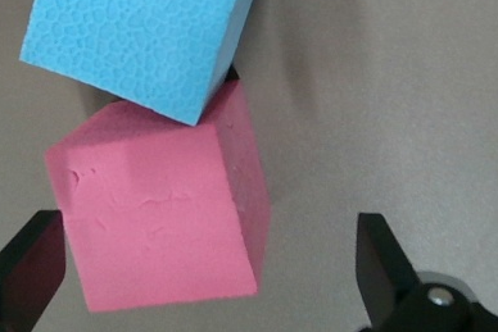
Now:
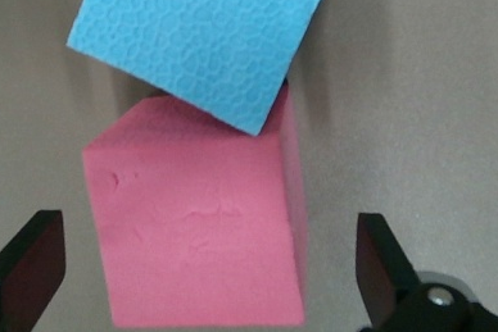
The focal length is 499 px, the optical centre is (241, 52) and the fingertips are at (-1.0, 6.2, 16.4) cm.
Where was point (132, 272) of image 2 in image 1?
[100, 259]
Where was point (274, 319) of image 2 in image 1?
[230, 292]
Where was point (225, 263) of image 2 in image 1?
[181, 244]
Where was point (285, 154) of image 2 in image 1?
[229, 140]
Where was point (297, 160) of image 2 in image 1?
[248, 144]
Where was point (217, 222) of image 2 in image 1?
[170, 207]
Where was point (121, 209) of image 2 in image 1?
[83, 203]
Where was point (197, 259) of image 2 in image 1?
[155, 243]
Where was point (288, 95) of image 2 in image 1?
[237, 85]
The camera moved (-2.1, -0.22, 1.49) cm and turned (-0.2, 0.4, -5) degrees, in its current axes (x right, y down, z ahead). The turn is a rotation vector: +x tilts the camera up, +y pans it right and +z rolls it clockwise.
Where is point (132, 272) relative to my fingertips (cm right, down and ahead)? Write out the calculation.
In image 1: (100, 259)
Lens distortion: small
Without the rotation = (100, 259) rotated by (0.2, -0.4, 5) degrees = (79, 244)
Shift in x = 79 - 132 = -53 px
Pixels from centre = 79 - 241 = -162 px
Depth = (focal length * move right - pixels from centre * move ahead) / shift = (499 * (-2.1) - (-162) * 1.49) / (-53) = (-1047.9 - (-241.38)) / (-53) = -806.52 / (-53) = 15.2 cm
Right of the camera = (x - centre x) * depth / focal length = (132 - 241) * 15.2 / 499 = -3.3 cm
Down from the camera = (y - centre y) * depth / focal length = (272 - 52) * 15.2 / 499 = 6.7 cm
From the fingertips = (right, down, depth) - fingertips = (-3.3, 6.7, 15.2) - (-1.0, 6.2, 16.4) = (-2.3, 0.5, -1.2) cm
Would the fingertips close on that exact spot? maybe
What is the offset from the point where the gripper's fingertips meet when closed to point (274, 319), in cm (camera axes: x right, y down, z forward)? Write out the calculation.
In image 1: (230, 292)
Lens distortion: small
Without the rotation = (230, 292) rotated by (0.2, -0.4, 5) degrees = (206, 288)
Shift in x = 206 - 274 = -68 px
Pixels from centre = 206 - 241 = -35 px
Depth = (focal length * move right - pixels from centre * move ahead) / shift = (499 * (-2.1) - (-35) * 1.49) / (-68) = (-1047.9 - (-52.15)) / (-68) = -995.75 / (-68) = 14.6 cm
Right of the camera = (x - centre x) * depth / focal length = (274 - 241) * 14.6 / 499 = 1.0 cm
Down from the camera = (y - centre y) * depth / focal length = (319 - 52) * 14.6 / 499 = 7.8 cm
From the fingertips = (right, down, depth) - fingertips = (1.0, 7.8, 14.6) - (-1.0, 6.2, 16.4) = (2.0, 1.6, -1.8) cm
Would the fingertips close on that exact spot? maybe
